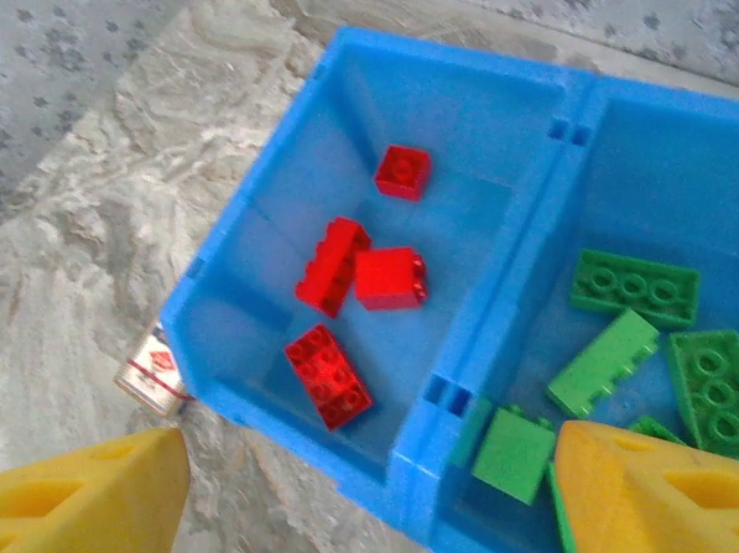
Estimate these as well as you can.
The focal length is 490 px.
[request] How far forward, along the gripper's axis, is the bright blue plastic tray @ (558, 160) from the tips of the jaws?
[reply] about 154 millimeters
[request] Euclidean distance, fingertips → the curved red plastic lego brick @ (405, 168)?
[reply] about 279 millimeters
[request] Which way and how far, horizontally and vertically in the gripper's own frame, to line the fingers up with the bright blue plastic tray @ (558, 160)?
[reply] 89 millimeters to the right, 21 millimeters up
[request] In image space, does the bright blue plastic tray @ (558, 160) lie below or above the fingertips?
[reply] above
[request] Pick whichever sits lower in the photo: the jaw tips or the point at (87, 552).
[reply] the point at (87, 552)
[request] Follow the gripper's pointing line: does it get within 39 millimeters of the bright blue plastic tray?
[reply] no
